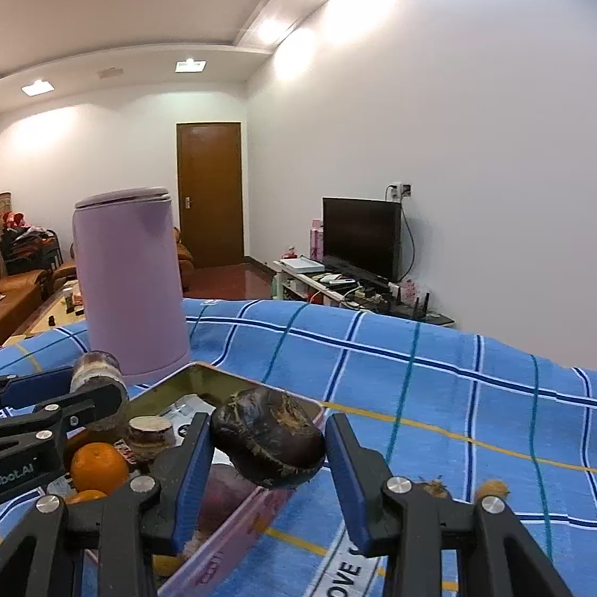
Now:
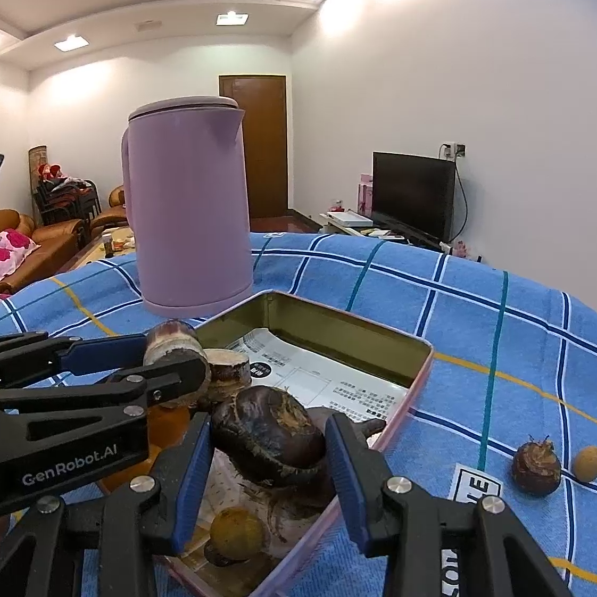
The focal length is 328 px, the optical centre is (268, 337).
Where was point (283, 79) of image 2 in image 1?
[238, 125]
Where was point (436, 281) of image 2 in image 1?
[348, 340]
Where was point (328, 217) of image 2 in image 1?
[281, 265]
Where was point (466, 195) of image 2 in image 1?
[413, 234]
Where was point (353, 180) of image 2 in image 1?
[305, 226]
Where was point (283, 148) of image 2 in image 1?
[239, 196]
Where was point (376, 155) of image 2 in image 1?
[326, 200]
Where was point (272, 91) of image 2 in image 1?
[227, 138]
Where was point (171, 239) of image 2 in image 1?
[114, 318]
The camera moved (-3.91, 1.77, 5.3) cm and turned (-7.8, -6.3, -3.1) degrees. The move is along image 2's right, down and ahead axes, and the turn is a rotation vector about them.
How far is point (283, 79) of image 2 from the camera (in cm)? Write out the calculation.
In image 1: (238, 125)
Lens distortion: too large to triangulate
Depth by eye ≈ 330.6 cm
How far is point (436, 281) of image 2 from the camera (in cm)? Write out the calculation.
In image 1: (348, 340)
Lens distortion: too large to triangulate
Depth by eye ≈ 30.5 cm
